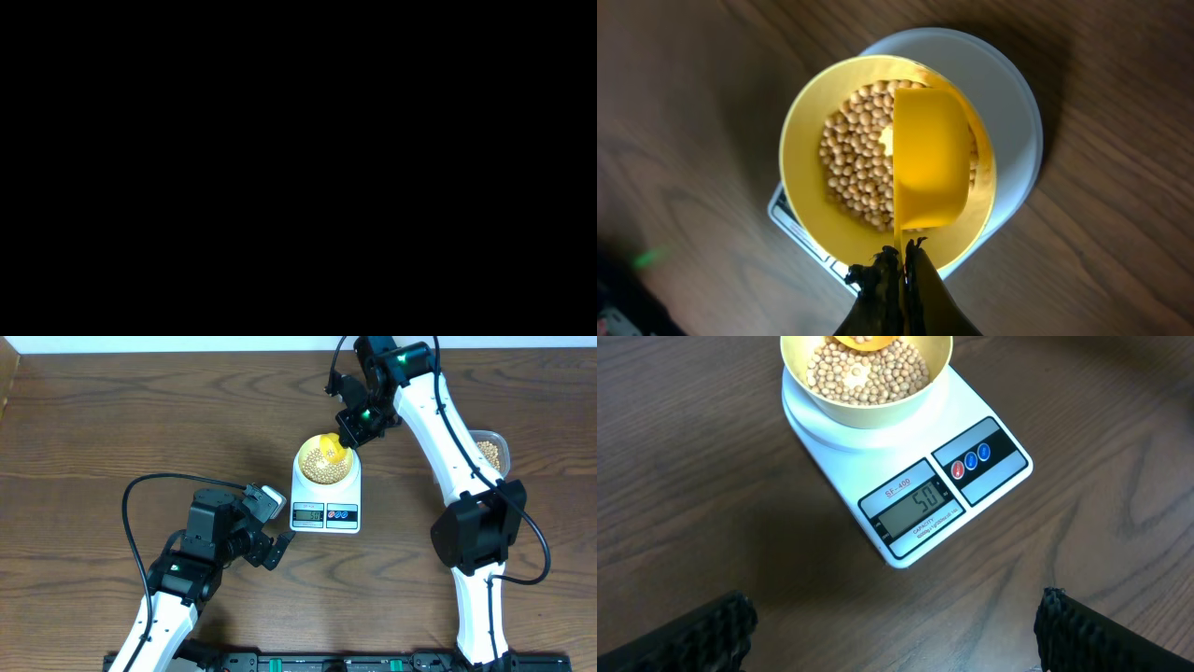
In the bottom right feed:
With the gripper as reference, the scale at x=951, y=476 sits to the right.
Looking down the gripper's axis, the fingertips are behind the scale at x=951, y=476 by 161 millimeters.
